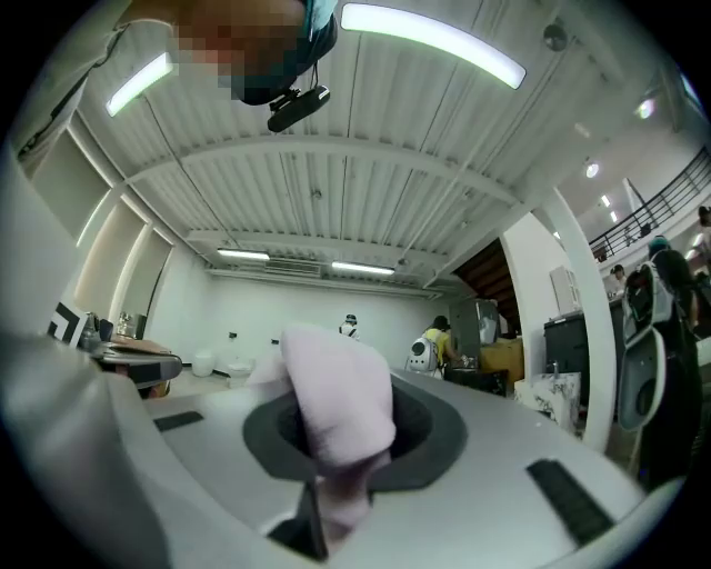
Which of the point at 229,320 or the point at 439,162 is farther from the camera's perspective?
the point at 229,320

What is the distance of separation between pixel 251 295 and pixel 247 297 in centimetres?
13.9

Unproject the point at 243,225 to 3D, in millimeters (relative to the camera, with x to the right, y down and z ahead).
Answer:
(-2122, -1088, 2628)

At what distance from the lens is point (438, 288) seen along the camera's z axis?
4.100 meters

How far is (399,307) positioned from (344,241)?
244.5 cm

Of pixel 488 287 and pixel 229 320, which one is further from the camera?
pixel 229 320

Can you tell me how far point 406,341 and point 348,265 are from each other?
2.580m

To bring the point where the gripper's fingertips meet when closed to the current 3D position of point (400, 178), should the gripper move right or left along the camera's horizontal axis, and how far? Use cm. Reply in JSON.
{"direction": "right", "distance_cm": 49.0}

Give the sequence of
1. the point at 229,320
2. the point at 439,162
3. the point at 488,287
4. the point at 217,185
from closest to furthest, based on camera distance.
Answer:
the point at 439,162, the point at 217,185, the point at 488,287, the point at 229,320

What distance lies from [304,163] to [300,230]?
1.296 metres

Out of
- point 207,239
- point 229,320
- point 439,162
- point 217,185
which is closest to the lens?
point 439,162

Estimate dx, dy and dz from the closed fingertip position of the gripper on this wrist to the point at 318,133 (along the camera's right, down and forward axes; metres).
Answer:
(-0.402, -1.543, 1.199)

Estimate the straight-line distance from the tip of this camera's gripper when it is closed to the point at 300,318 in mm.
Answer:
4265

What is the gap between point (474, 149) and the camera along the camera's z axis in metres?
1.071

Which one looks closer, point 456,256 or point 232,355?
point 456,256

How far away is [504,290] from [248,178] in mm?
4907

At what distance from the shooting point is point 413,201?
6.760 feet

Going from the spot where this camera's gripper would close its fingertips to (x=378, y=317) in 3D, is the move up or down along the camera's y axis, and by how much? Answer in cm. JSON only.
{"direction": "down", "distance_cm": 80.7}

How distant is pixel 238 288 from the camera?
158.05 inches

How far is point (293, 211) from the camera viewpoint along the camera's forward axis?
7.728ft

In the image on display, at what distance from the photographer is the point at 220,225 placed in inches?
96.58

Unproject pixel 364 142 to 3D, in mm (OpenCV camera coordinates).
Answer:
(51, -1362, 1332)

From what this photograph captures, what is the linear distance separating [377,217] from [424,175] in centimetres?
92.9

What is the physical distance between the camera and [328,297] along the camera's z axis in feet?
14.108

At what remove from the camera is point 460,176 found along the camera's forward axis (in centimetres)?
138.2

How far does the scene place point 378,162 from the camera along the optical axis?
5.284ft

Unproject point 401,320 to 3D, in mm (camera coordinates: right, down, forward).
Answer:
(1121, 970, 4345)
